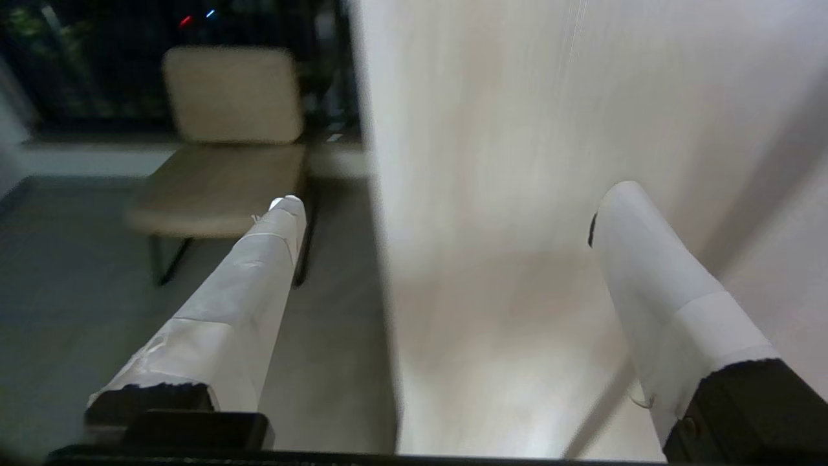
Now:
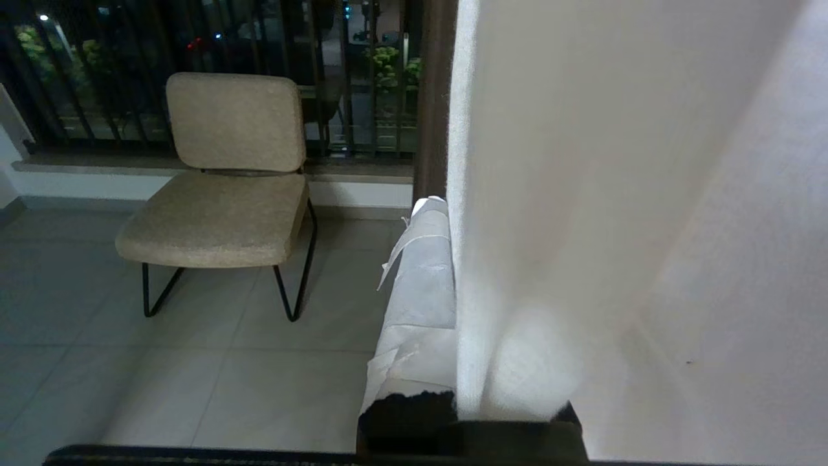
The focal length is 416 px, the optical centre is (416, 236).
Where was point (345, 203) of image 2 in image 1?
[344, 175]
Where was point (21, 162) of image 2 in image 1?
[27, 143]
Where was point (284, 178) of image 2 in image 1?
[283, 150]
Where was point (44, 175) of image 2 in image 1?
[50, 155]
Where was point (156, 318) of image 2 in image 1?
[167, 286]
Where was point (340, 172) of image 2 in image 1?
[339, 143]
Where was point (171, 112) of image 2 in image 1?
[169, 87]
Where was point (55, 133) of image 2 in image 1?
[57, 112]
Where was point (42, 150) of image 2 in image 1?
[46, 130]
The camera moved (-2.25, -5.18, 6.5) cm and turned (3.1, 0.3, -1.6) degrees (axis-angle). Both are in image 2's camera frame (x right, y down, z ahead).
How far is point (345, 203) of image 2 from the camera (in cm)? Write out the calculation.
In image 1: (344, 175)
Lens distortion: small
With the camera's turn undone = (344, 175) rotated by (-3.1, -0.3, 1.6) degrees = (344, 196)
Parallax in y = 196 - 203 = -7 px, too small to triangulate
Depth by eye ≈ 229.9 cm
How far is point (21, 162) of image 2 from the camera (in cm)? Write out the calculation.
In image 1: (27, 143)
Lens distortion: small
With the camera's turn undone = (27, 143) rotated by (-3.1, -0.3, 1.6) degrees = (30, 155)
Parallax in x = 30 - 21 = 9 px, too small to triangulate
Depth by eye ≈ 207.3 cm
